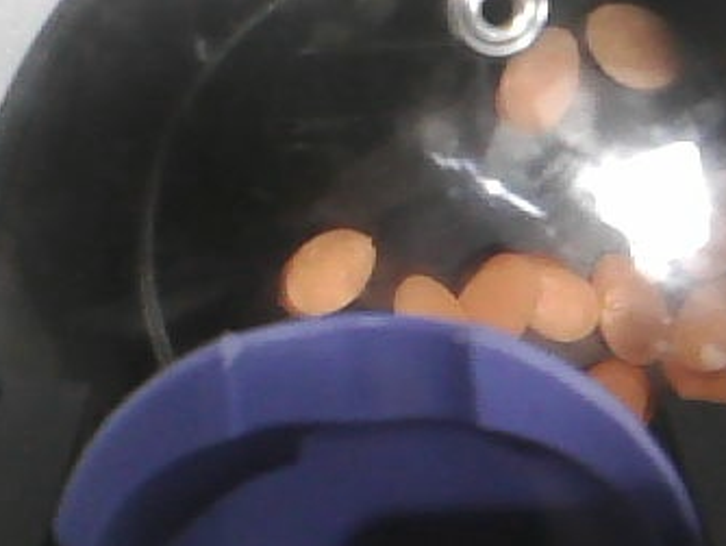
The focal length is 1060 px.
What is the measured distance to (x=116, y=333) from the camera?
0.253 m

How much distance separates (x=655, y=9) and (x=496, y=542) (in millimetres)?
178

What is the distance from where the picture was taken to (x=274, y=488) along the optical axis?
0.294ft

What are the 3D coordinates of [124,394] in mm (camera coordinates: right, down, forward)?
(-56, 28, 253)

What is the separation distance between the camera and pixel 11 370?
248mm

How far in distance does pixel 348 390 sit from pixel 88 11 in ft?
0.583

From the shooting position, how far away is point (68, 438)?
97mm

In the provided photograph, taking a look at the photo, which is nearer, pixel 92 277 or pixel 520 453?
pixel 520 453

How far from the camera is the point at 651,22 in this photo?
241mm

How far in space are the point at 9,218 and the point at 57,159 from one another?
0.058ft

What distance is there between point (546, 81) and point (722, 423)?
0.502 ft

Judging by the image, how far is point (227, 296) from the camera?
0.843 feet

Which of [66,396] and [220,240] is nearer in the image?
[66,396]

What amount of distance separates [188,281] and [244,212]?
21 millimetres

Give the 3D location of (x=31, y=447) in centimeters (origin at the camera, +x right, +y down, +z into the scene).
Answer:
(-2.9, 1.5, 9.6)

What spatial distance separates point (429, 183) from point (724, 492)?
0.163 metres

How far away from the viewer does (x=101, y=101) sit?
24.4 cm

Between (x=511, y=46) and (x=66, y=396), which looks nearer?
(x=66, y=396)

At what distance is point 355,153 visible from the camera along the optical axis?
252 mm

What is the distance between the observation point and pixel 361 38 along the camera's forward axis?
0.246 metres

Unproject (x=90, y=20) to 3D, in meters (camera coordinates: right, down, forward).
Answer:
(-0.061, -0.057, 0.238)
